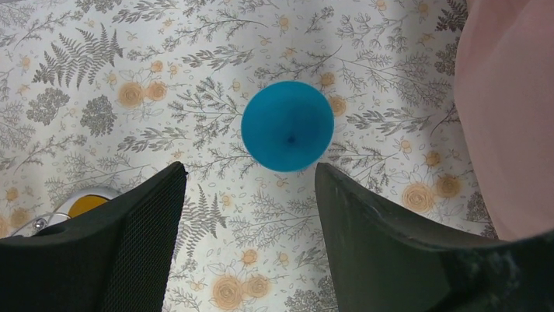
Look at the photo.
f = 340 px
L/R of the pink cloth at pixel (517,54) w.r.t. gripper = right
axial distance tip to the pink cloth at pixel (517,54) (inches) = 3.3
